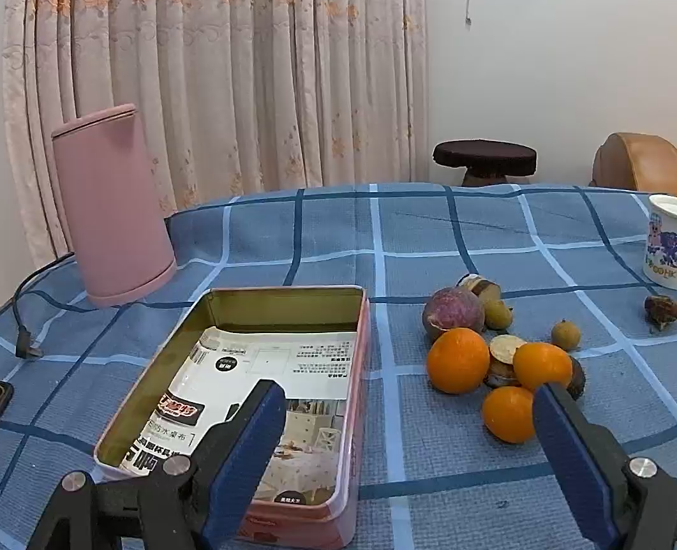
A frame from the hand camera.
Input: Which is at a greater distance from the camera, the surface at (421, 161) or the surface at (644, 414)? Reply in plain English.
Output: The surface at (421, 161) is farther.
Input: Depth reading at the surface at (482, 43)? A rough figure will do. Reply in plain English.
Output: The surface at (482, 43) sits about 2182 mm away.
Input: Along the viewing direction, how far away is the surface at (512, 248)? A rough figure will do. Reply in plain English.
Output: The camera is 463 mm from the surface at (512, 248).
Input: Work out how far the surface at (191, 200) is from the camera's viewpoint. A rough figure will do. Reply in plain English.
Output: About 1234 mm from the camera.
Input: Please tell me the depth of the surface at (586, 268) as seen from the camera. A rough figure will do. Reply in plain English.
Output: I'd say 401 mm.
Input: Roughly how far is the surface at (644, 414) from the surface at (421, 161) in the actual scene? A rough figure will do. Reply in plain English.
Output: My estimate is 2556 mm.
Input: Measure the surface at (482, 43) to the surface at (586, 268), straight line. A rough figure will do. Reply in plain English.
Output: Around 2448 mm.
